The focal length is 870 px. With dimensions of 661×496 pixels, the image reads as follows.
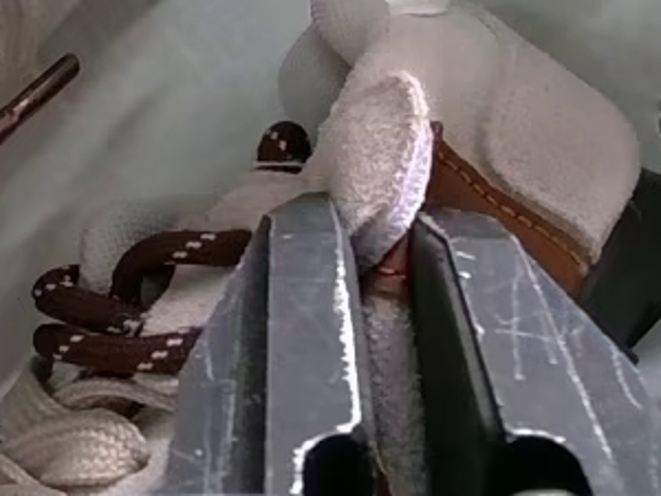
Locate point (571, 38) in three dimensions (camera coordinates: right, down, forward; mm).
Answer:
(42, -37, 152)

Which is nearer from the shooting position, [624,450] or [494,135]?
[624,450]

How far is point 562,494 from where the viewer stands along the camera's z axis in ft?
0.213

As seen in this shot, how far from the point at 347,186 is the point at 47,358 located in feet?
0.139

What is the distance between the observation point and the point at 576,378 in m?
0.070

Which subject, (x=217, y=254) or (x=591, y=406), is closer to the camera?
(x=591, y=406)

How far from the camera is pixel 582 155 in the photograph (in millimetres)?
116

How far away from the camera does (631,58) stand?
0.476 feet

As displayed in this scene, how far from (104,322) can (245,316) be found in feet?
0.118

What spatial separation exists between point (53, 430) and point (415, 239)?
47 mm

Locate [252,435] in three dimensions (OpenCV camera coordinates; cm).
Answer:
(-0.6, 1.4, 6.5)

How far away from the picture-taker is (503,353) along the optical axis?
0.236 feet

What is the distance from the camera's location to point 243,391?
0.069m

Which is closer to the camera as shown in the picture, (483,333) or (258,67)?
(483,333)

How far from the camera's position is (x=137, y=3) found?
16.5 centimetres

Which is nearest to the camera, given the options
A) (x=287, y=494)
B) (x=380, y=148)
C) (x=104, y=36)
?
(x=287, y=494)

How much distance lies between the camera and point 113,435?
0.101 m

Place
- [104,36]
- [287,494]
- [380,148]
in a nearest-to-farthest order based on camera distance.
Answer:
1. [287,494]
2. [380,148]
3. [104,36]

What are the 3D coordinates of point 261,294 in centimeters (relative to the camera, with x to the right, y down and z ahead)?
(-0.6, 0.4, 8.0)

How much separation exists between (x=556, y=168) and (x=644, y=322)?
4.5cm

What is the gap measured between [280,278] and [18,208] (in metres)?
0.091

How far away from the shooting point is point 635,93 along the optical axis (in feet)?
0.487
